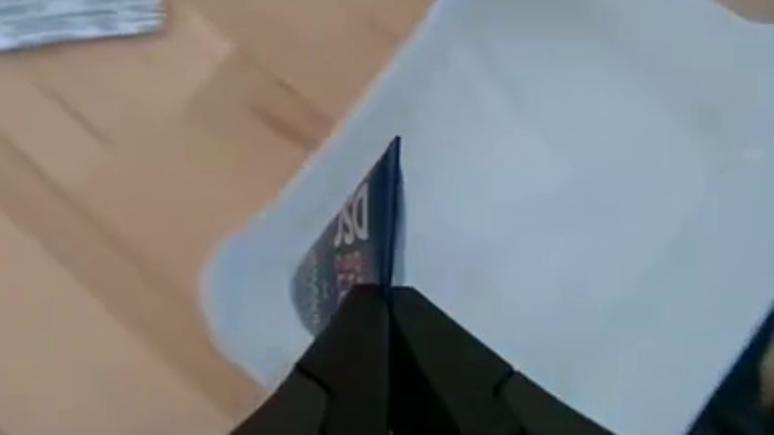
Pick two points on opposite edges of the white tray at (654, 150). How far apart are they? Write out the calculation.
Actual span ≈ 16.3 cm
Edge pixels: (388, 68), (754, 336)
Apparent span = √((754 − 388)² + (336 − 68)²) = 454 px
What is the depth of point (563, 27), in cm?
27.5
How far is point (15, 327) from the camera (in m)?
0.273
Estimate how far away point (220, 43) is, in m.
0.281
